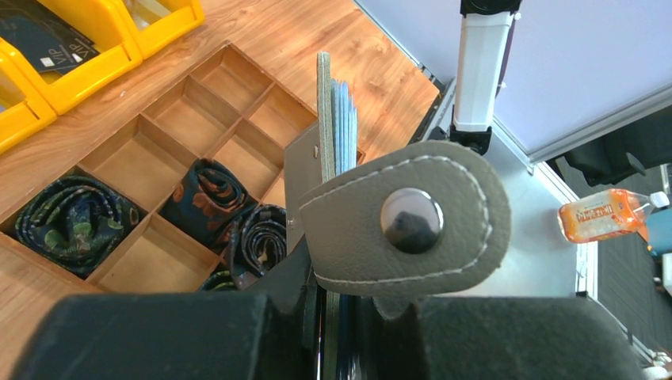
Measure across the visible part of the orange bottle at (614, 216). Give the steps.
Physical size ~ 10.3 cm
Endpoints: (608, 189), (619, 234)
Size in the image = sqrt((619 - 608)**2 + (234 - 189)**2) = 46 px
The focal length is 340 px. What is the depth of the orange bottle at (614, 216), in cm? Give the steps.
Distance = focal length * physical size / size in the image = 340 * 10.3 / 46 = 76.1 cm
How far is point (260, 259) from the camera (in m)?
0.405
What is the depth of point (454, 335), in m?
0.032
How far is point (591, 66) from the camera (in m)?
0.704
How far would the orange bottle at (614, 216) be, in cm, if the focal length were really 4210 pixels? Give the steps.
Distance = focal length * physical size / size in the image = 4210 * 10.3 / 46 = 942.7 cm
